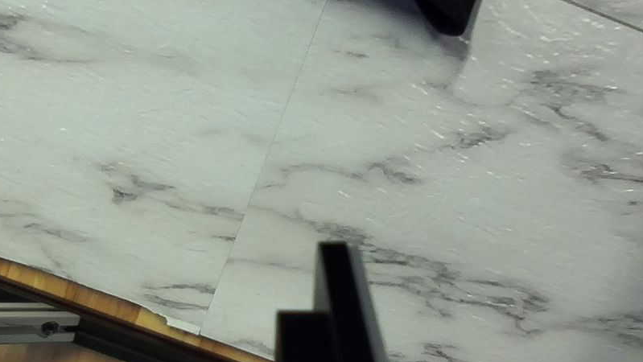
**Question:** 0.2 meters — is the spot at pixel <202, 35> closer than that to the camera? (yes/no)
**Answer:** no

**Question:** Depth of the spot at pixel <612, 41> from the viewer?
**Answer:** 0.535 meters

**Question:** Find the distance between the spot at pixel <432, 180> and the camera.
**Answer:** 0.545 meters

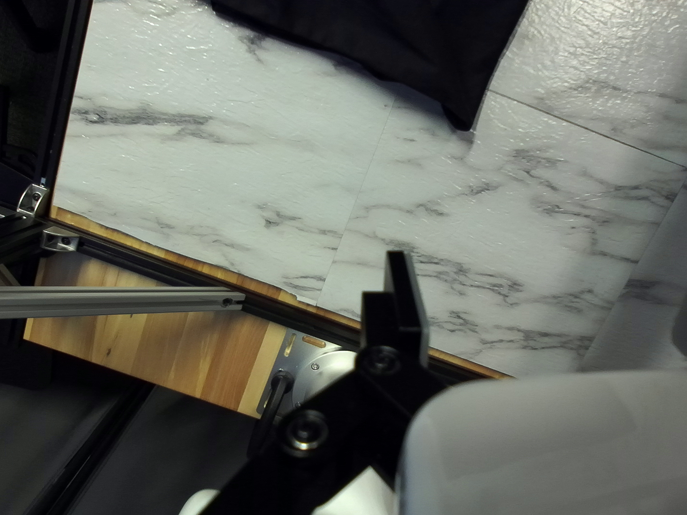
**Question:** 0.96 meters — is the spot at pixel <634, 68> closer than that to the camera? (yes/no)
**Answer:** yes

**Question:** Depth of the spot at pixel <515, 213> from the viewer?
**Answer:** 0.533 meters

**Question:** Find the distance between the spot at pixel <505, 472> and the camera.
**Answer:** 0.067 meters

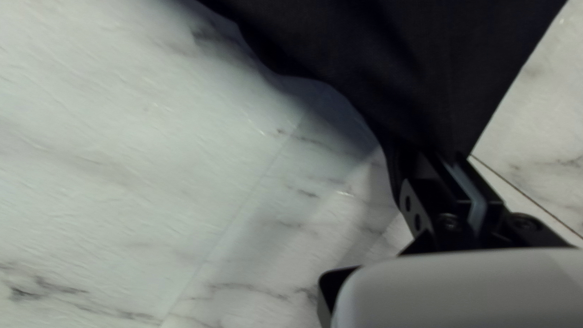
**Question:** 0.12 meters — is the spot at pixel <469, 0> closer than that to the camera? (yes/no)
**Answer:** no

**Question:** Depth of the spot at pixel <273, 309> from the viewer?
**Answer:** 0.240 meters

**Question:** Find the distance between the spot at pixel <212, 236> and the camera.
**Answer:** 0.214 meters

